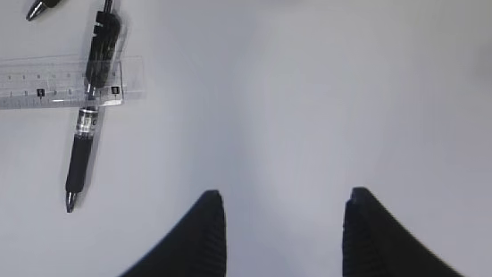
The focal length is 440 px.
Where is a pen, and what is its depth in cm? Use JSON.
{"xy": [107, 29], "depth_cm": 28.9}
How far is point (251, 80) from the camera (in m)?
0.31
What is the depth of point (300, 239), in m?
0.32
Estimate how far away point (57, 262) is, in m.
0.32
